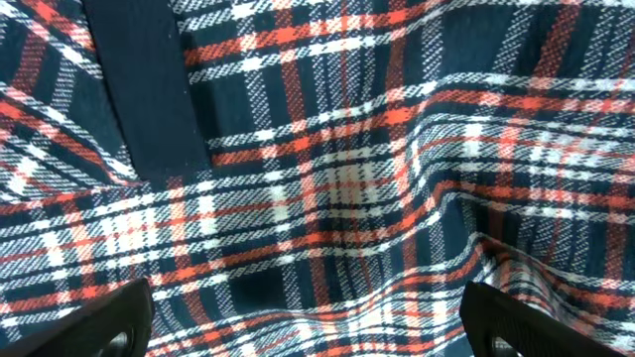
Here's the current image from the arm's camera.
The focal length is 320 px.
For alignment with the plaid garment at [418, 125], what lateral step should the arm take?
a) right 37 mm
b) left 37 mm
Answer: a
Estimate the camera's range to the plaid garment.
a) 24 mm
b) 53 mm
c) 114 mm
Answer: c
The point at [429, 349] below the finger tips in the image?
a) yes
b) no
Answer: a
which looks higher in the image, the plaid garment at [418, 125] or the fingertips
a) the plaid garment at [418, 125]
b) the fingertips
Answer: a
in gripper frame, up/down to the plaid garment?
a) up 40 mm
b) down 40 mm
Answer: a
